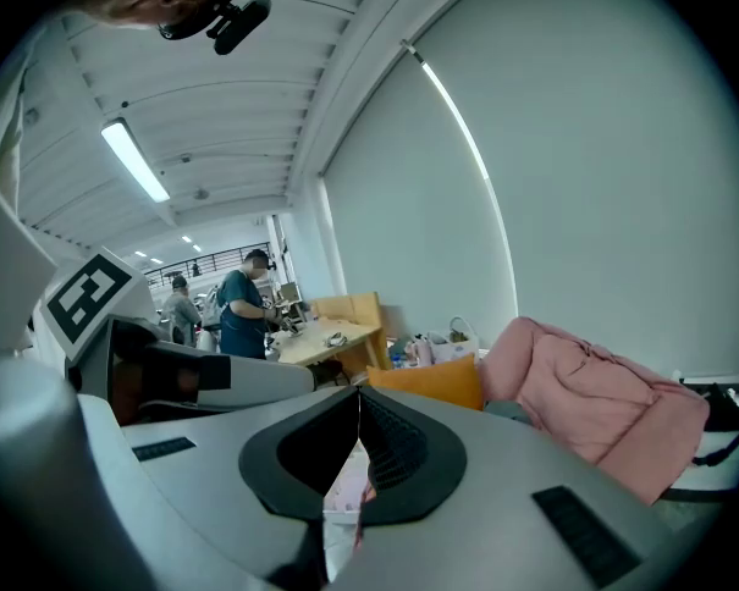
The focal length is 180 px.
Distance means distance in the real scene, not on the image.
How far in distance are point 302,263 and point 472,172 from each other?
2601 millimetres

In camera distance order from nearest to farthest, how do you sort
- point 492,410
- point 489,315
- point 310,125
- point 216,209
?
point 492,410
point 489,315
point 310,125
point 216,209

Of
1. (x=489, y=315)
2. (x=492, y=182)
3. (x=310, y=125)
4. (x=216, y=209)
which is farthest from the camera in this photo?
(x=216, y=209)

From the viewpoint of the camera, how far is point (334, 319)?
82.62 inches

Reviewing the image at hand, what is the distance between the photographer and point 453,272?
102.9 cm

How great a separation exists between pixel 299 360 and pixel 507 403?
1.05m

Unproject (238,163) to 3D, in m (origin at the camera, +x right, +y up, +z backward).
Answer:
(-1.480, 1.509, -1.543)

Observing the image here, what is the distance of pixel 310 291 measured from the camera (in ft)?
9.23

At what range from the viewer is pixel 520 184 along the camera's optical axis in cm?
59.0

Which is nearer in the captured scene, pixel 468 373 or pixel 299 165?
pixel 468 373

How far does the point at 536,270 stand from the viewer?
25.43 inches

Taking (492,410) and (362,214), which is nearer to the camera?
(492,410)

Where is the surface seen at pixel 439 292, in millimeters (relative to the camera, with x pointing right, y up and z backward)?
(451, 19, -1152)

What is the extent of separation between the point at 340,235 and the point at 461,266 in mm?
1378

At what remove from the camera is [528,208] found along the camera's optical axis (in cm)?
60.1

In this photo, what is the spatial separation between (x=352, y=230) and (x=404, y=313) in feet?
3.11

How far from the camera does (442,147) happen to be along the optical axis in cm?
81.6

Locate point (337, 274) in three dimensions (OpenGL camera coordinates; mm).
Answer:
(-359, 242, -2051)

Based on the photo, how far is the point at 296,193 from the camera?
2.32 metres

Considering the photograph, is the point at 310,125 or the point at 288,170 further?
the point at 288,170

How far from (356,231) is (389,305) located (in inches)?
30.33

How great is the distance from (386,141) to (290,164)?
1.53 m

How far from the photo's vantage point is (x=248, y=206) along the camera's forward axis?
2.29 meters
